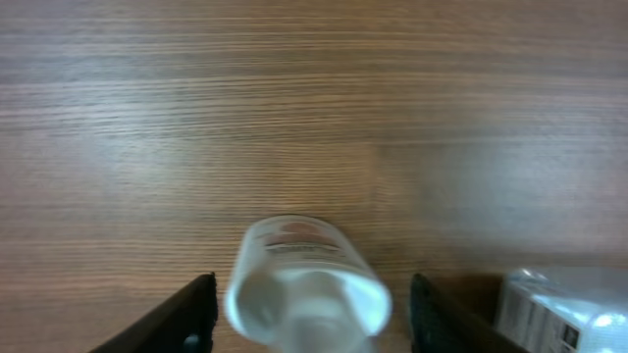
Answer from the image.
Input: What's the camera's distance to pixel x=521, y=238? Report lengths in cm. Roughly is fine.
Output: 23 cm.
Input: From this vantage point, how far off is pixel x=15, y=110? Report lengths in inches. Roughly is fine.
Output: 7 in.
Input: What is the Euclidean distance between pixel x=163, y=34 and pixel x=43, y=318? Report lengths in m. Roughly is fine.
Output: 0.19 m.
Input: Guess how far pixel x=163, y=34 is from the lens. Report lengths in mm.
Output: 188 mm.
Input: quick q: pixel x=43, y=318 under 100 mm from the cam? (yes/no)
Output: No.
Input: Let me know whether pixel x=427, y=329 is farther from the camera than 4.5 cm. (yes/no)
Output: Yes.
